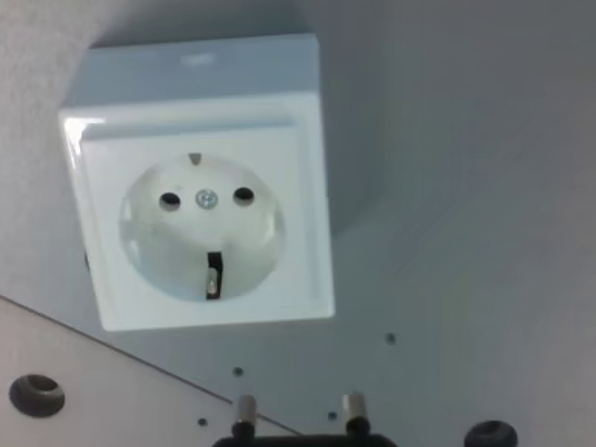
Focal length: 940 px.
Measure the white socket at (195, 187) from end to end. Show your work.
True span ≈ 7.4 cm
Edges: (186, 44), (204, 324)
Span in pixels = √((204 - 186)² + (324 - 44)²) = 281 px
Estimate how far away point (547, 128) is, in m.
0.265
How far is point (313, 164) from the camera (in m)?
0.219
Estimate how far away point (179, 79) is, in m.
0.228
